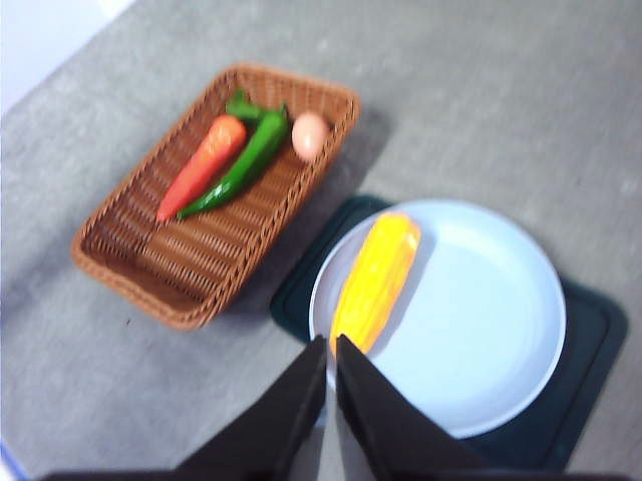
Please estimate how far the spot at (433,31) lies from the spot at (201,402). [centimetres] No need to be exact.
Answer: roughly 52cm
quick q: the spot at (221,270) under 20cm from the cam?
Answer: Nope.
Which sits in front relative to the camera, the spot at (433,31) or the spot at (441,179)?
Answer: The spot at (441,179) is closer to the camera.
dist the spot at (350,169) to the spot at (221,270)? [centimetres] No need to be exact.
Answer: Somewhere around 18cm.
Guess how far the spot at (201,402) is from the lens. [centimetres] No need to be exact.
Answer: About 40cm.
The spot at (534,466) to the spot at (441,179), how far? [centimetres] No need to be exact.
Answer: Approximately 27cm.
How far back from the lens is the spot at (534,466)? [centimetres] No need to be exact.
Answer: Roughly 32cm from the viewpoint.
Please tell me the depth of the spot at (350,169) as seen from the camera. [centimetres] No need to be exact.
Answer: 50cm.
